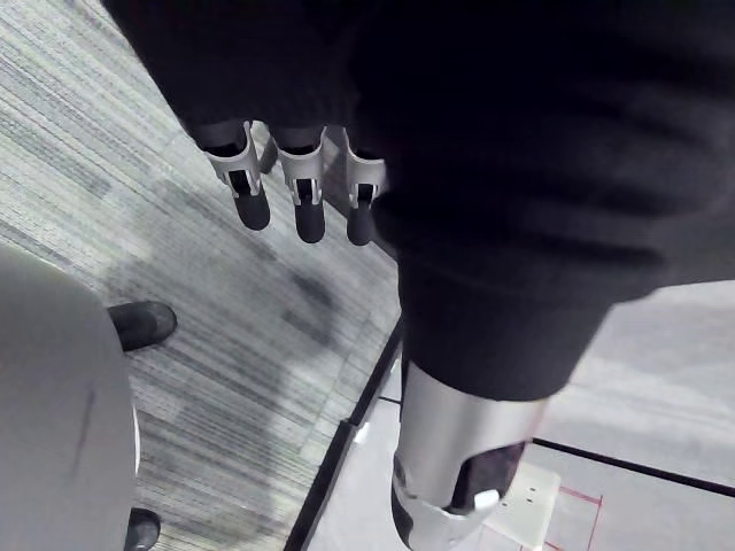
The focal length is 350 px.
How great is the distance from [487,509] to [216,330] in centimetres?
59.5

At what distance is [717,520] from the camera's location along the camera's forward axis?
0.274 m

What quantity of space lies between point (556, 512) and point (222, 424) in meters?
0.504

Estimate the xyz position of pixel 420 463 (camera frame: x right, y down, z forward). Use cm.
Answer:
(1.1, 4.1, 8.1)

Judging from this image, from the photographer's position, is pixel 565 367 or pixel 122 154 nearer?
pixel 565 367

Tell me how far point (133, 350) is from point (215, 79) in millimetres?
591

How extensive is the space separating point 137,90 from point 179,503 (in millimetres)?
667

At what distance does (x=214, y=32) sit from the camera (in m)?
0.061

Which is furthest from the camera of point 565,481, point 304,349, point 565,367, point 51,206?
point 304,349

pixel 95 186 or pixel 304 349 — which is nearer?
pixel 95 186

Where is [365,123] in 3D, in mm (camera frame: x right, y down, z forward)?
(-2, -27, 58)

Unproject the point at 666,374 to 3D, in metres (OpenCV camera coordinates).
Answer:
(0.310, 0.094, 0.368)

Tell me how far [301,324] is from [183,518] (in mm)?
357

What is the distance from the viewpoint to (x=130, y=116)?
1.814 feet

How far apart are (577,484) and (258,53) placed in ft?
1.520

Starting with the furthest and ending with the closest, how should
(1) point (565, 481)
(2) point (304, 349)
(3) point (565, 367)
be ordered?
1. (2) point (304, 349)
2. (1) point (565, 481)
3. (3) point (565, 367)

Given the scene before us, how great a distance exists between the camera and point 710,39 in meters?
0.036

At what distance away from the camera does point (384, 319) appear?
76.4 cm

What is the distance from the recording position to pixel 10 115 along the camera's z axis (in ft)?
1.569

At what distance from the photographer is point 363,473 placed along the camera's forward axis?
2.108ft

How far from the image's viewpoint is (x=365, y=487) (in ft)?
2.024

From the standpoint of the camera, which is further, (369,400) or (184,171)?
(369,400)

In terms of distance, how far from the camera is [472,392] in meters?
0.064
